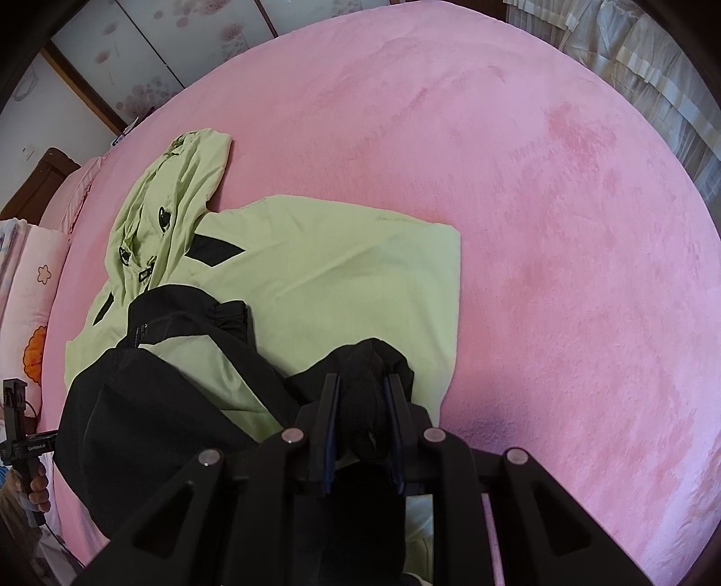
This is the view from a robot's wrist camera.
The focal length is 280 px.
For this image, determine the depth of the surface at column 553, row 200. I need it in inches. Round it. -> 7 inches.
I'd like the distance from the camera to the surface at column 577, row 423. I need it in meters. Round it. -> Around 0.12 meters.
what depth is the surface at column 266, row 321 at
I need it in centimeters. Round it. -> Maybe 18 centimeters.
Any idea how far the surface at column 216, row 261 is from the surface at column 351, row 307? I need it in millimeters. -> Around 136 millimeters.
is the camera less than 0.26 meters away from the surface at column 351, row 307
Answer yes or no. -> yes
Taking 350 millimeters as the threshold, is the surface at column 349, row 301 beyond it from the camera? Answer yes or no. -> no
